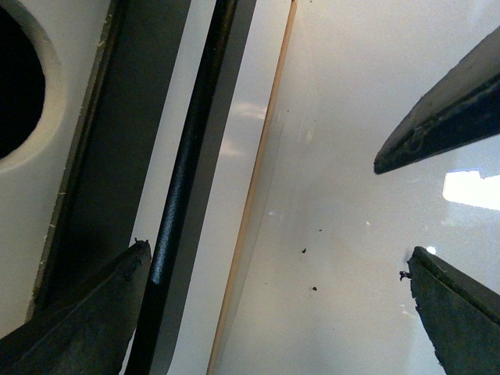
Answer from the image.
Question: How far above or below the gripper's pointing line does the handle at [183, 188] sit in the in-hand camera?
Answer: Up by 2.9 cm

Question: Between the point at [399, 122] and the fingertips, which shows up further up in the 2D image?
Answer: The point at [399, 122]

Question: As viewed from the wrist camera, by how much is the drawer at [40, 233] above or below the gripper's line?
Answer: Up by 1.7 cm

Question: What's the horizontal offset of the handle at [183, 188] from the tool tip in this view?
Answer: Left by 2.6 cm

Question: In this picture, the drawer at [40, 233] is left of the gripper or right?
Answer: Left

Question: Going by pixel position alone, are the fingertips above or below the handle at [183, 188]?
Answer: Below

